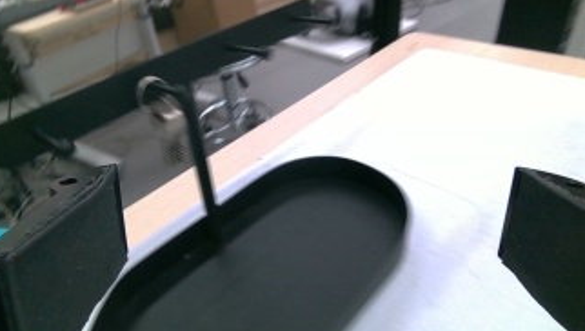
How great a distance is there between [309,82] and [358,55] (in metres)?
0.389

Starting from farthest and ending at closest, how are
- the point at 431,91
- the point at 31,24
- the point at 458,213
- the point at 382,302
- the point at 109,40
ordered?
1. the point at 109,40
2. the point at 31,24
3. the point at 431,91
4. the point at 458,213
5. the point at 382,302

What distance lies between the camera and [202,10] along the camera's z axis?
2.101 m

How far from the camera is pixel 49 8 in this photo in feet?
4.012

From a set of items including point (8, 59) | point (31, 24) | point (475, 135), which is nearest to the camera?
point (475, 135)

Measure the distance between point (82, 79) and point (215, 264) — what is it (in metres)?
1.666

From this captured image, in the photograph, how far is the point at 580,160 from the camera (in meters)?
0.425

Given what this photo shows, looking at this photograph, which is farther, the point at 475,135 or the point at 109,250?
the point at 475,135

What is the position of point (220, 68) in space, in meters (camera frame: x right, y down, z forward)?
(-0.050, -0.067, 0.269)

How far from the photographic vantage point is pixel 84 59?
1666 millimetres

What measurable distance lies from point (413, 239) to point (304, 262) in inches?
3.94

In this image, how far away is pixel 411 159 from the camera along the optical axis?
0.449 m

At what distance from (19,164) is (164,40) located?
2.290 m

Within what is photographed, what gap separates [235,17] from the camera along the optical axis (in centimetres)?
218.4

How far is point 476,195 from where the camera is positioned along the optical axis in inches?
15.60

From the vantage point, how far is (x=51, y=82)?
1608mm

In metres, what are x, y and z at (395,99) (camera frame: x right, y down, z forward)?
(0.143, -0.093, 0.560)

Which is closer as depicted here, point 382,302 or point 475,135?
point 382,302

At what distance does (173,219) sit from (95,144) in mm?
1580

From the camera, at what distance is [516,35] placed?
1.997 metres

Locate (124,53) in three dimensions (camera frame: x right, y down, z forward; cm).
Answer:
(-77.9, -51.8, 177.8)

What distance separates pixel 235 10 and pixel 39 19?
3.889ft

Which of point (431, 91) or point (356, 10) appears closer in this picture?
point (431, 91)
